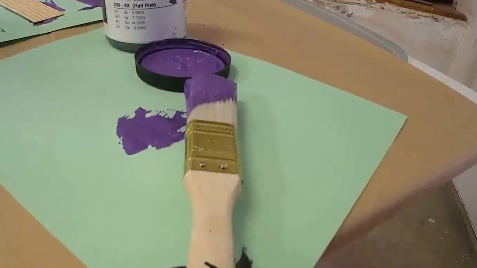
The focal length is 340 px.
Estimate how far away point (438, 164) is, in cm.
19.7
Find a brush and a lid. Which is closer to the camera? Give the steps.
Brush: pixel (212, 180), depth ≈ 14.9 cm
Lid: pixel (165, 64), depth ≈ 25.7 cm
Compare the depths: 14.9 < 25.7
Closer to the camera: brush
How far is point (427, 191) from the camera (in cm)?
19.2
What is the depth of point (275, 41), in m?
0.32
